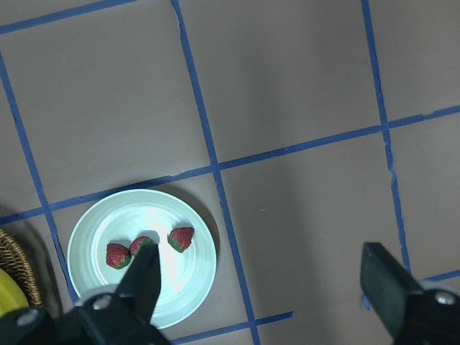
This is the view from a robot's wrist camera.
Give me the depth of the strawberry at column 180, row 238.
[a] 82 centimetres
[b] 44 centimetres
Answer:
b
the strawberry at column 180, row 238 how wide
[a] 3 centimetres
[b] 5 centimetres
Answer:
a
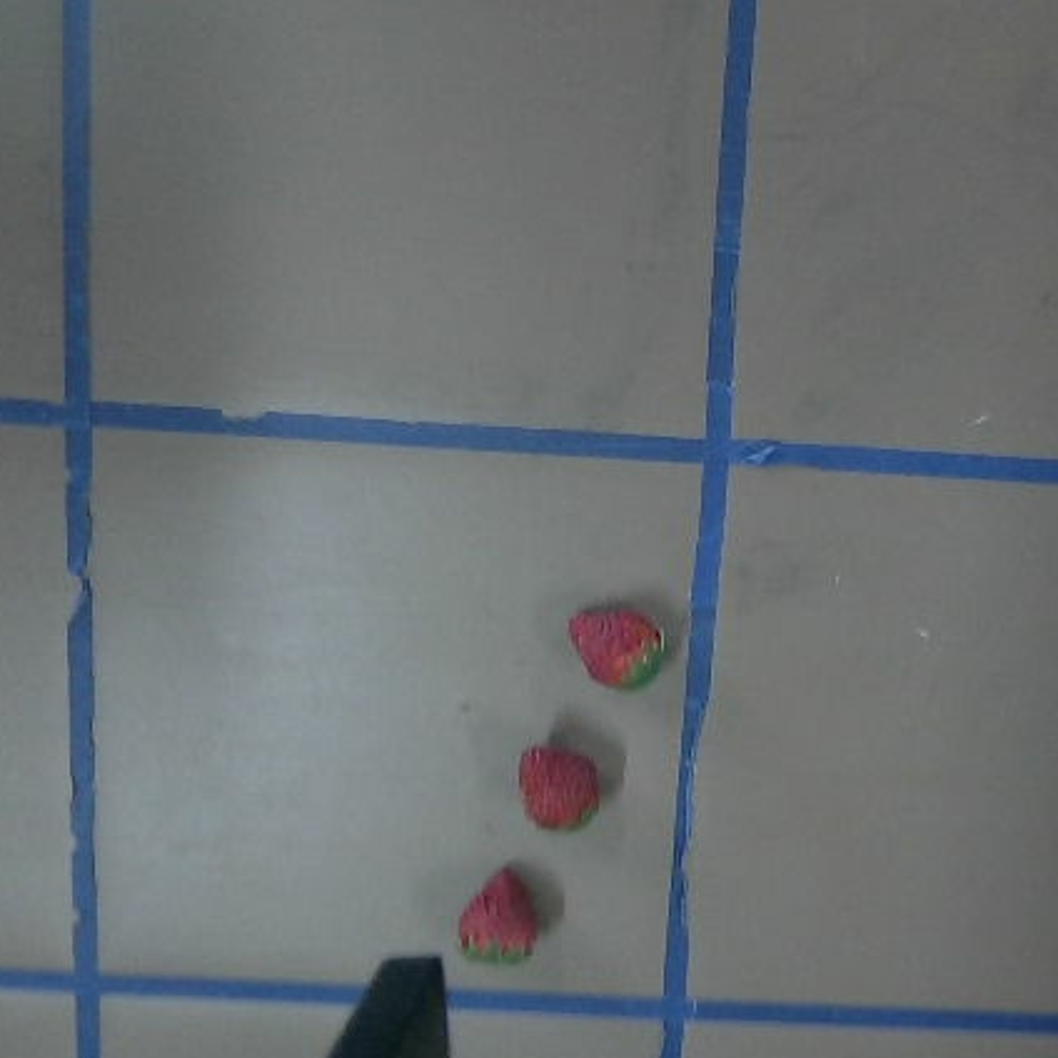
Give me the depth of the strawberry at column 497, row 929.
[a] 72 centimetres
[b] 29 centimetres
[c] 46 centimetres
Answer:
c
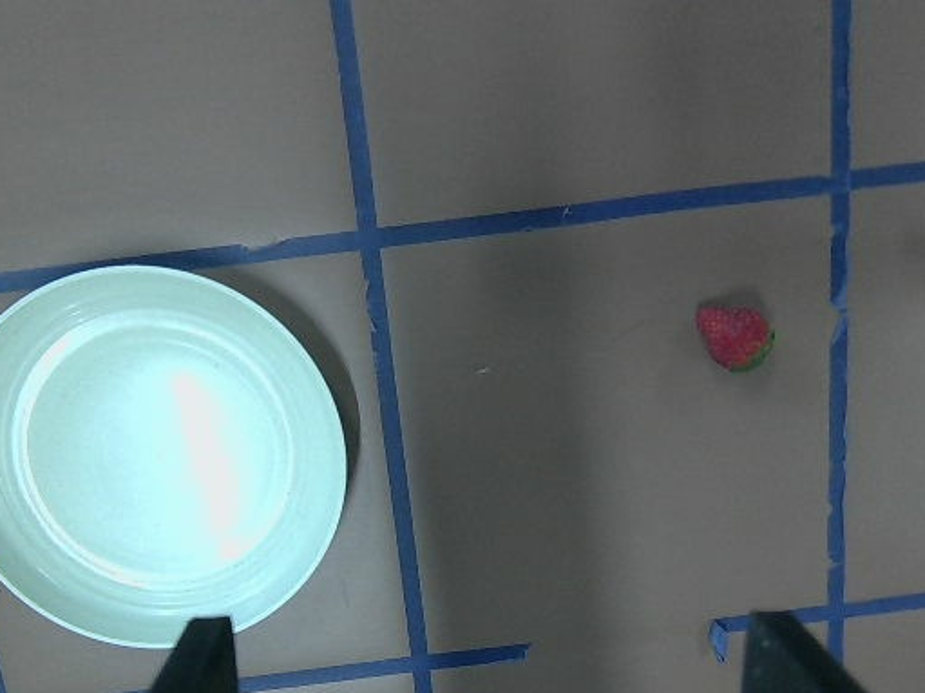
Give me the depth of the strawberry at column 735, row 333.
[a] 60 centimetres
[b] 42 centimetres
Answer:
b
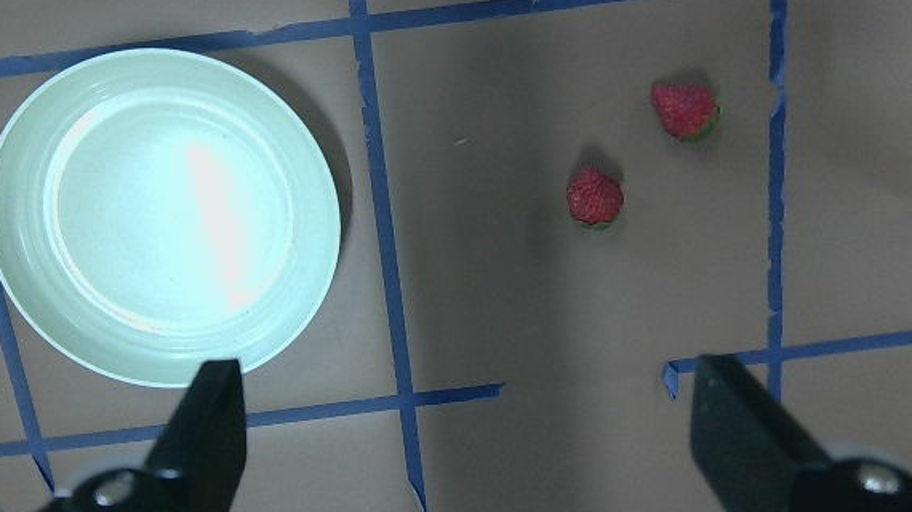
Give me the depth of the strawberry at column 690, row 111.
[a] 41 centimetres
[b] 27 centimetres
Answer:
a
